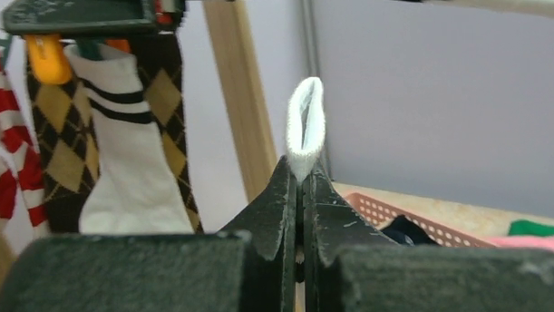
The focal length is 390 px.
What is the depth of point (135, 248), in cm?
3.3
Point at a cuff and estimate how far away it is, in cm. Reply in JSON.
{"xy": [306, 127], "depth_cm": 14.5}
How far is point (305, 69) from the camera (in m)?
1.000
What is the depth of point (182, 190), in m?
0.327
